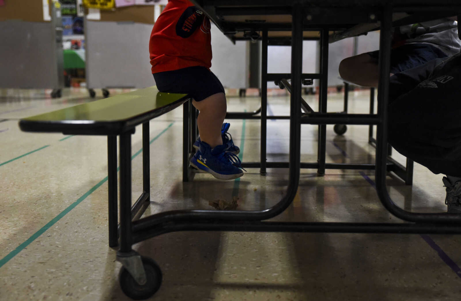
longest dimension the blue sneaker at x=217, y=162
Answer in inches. 6.7 in.
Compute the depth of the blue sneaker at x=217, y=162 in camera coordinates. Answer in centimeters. Maybe 216.4 cm.
